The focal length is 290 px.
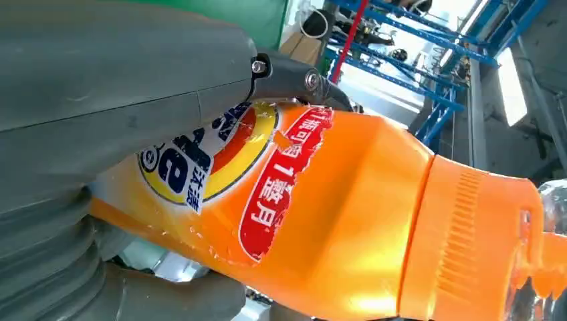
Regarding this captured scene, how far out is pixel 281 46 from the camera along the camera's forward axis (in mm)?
1027
